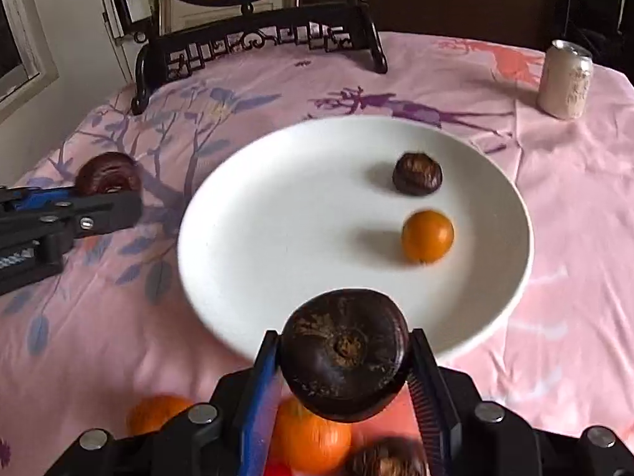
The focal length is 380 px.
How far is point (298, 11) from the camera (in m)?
0.491
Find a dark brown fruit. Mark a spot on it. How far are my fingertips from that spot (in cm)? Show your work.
Where the fingertips would meet: pixel (350, 350), depth ~ 12.9 cm
Dark brown fruit: pixel (344, 344), depth ~ 10.7 cm
Ahead = object depth - fingertip depth = 10.7 - 12.9 = -2.2 cm
Right of the fingertips ~ -0.2 cm
Down from the fingertips ~ -0.8 cm
Total distance = sqrt(ahead**2 + right**2 + down**2) = sqrt((-2.2)**2 + (-0.2)**2 + (-0.8)**2) = 2.3 cm
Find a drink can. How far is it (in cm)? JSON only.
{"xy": [565, 80], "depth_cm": 36.9}
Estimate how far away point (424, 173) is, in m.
0.303
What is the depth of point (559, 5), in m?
0.821
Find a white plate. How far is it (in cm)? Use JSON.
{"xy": [302, 215], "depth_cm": 30.7}
